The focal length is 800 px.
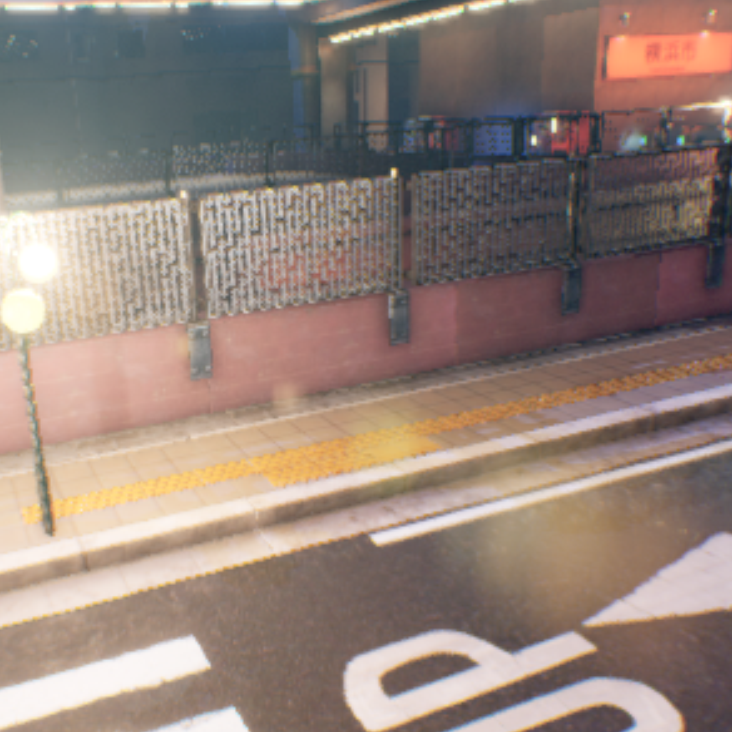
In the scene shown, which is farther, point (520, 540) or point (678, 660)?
point (520, 540)

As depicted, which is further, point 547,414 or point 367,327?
point 367,327

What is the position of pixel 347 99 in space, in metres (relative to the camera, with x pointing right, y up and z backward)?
(-1.33, 14.22, -43.25)

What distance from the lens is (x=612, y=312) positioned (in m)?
10.7

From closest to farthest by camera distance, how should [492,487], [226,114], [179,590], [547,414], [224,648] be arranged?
[224,648] < [179,590] < [492,487] < [547,414] < [226,114]

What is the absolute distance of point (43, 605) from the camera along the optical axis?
5287 millimetres

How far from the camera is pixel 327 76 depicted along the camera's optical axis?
41928 mm

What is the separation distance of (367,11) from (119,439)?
107ft

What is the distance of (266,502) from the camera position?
6.39 meters

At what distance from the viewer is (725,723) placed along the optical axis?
4562 mm

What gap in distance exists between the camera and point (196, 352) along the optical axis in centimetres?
785

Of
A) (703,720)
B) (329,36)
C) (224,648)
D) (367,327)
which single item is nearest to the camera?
(703,720)

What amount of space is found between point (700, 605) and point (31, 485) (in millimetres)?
5157

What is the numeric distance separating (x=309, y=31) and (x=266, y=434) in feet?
124

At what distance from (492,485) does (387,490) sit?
3.09 ft

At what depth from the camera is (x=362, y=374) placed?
9.02 metres

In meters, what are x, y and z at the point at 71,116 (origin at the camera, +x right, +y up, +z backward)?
(-17.89, 15.05, -46.05)

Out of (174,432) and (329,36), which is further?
(329,36)

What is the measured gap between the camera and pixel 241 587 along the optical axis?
18.4ft

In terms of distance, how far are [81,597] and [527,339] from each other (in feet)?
20.9

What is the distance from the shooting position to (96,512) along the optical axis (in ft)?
20.3

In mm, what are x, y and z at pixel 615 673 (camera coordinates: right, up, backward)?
(1370, -1760, -4908)

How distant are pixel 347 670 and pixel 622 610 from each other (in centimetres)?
188
